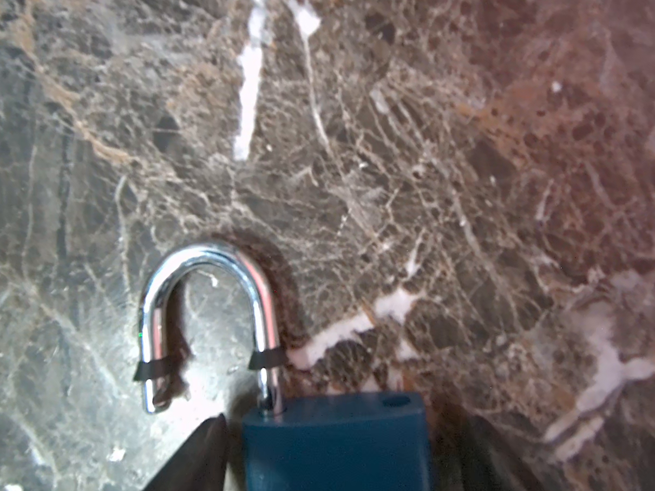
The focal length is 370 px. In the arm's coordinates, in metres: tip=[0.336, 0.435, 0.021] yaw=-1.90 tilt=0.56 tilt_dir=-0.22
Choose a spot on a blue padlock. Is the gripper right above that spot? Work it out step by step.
Blue padlock: at (335, 452)
Where the gripper would land: (336, 436)
Offset right in the image ≈ 0.001 m
Offset up in the image ≈ 0.000 m
Image right, in the arm's axes = (cos(yaw), sin(yaw)) = (cos(-1.90), sin(-1.90)) = (-0.323, -0.946)
Image up, in the arm's axes = (-sin(yaw), cos(yaw)) = (0.946, -0.323)
Move = offset right * image right + offset up * image up = 0.001 * (-0.323, -0.946) + 0.000 * (0.946, -0.323) = (0.000, -0.001) m
Target = tip + move = (0.336, 0.435) + (0.000, -0.001) = (0.336, 0.434) m
Length of the move = sqrt(0.000^2 + (-0.001)^2) = 0.001 m
Lined up (within 0.02 m)? 0.001 < 0.02, so yes
